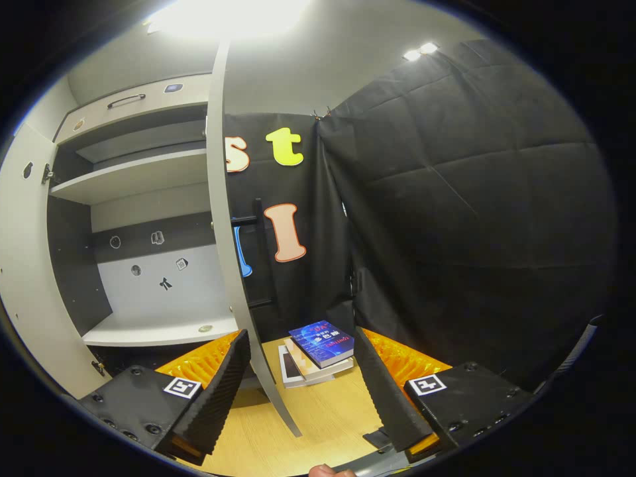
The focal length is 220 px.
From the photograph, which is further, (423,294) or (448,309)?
(423,294)

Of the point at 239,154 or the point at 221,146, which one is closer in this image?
the point at 221,146

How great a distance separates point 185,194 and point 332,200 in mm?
743

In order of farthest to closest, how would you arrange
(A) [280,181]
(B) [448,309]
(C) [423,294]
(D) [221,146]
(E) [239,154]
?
(A) [280,181] > (E) [239,154] > (C) [423,294] > (B) [448,309] > (D) [221,146]

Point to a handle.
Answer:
(127, 100)

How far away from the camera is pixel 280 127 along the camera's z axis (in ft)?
3.441

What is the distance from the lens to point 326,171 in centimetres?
113.4

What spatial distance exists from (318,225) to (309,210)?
0.338 ft

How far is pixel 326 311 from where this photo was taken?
1137 millimetres

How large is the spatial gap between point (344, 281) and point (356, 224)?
1.161 ft

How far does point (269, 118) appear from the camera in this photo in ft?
3.347

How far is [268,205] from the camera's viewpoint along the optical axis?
3.262ft

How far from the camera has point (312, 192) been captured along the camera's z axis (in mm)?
1127

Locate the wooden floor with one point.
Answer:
(332, 411)

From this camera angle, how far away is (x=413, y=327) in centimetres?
83.5

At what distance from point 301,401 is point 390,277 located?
0.693 m

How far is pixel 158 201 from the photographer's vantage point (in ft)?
1.720

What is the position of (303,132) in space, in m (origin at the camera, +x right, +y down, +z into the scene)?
(-0.076, -0.711, 1.116)

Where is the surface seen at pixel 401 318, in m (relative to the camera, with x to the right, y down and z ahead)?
(0.413, 0.436, 0.915)
